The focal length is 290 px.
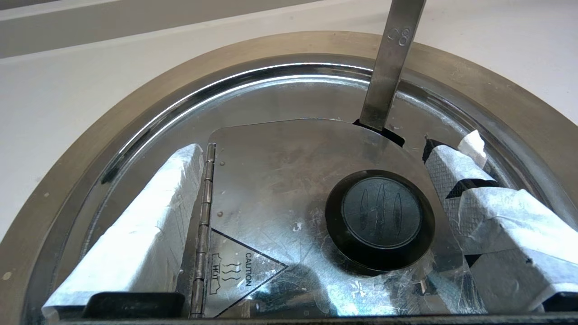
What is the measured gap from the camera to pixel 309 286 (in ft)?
0.423

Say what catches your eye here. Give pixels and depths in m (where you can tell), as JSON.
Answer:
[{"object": "ladle handle", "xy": [389, 67]}, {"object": "stainless lid", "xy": [289, 189], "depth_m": 0.155}]

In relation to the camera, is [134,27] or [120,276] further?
[134,27]

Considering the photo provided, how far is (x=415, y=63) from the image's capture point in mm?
188

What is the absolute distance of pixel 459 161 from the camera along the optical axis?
10.1 cm

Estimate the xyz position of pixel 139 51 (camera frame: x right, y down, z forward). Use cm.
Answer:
(-12.4, -9.2, 23.6)

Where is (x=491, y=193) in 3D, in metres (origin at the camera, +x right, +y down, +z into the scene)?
(0.059, 0.009, 0.085)

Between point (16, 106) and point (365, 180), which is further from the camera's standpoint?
point (16, 106)

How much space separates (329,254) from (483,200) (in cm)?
7.1

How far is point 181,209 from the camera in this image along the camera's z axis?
95 millimetres

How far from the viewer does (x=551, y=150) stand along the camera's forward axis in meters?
0.147

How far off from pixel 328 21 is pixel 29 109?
0.242m

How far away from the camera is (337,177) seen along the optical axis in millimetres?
156

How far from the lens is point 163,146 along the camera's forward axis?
177mm

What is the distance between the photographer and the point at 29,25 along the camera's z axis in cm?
23.2

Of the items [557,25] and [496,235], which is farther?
[557,25]

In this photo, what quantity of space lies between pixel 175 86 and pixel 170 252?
14.2cm
